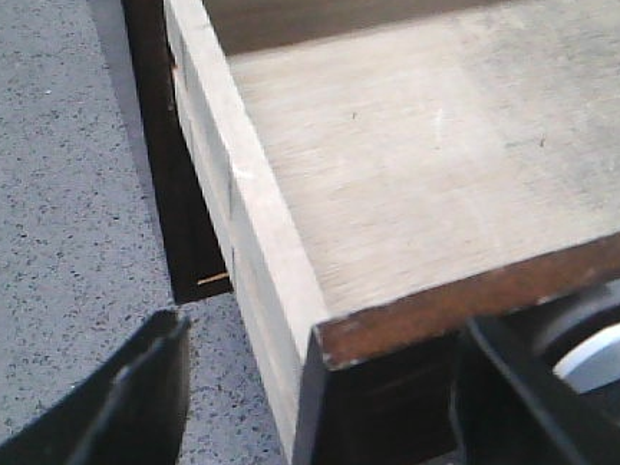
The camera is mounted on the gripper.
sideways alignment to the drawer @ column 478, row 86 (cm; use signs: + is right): 6.2
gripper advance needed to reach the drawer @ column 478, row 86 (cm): 17.5
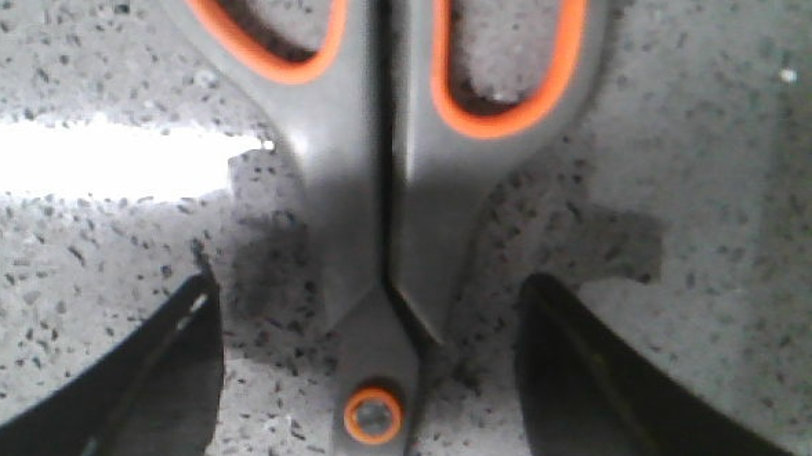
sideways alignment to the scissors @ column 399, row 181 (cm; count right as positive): 0.4
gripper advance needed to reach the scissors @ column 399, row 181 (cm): 1.0
